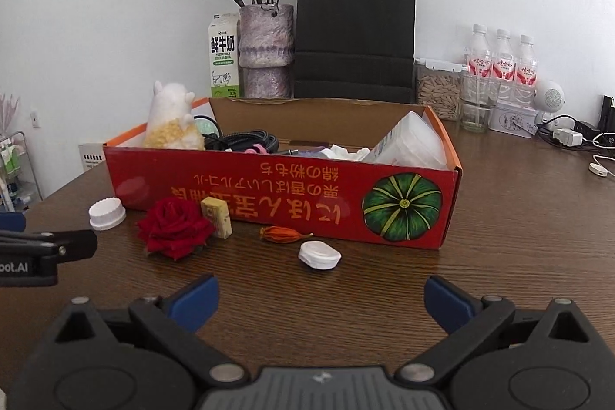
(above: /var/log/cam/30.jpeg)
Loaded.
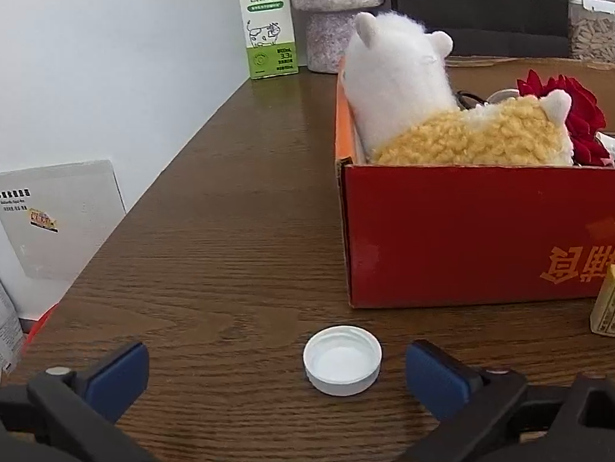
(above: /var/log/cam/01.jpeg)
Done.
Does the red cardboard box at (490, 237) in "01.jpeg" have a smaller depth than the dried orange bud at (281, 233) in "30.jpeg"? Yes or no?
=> yes
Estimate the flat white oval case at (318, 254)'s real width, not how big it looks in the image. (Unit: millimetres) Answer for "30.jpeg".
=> 29 mm
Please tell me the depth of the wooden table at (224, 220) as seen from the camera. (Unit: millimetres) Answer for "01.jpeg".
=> 285 mm
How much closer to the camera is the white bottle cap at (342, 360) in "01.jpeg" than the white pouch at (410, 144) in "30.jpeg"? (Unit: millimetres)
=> 80 mm
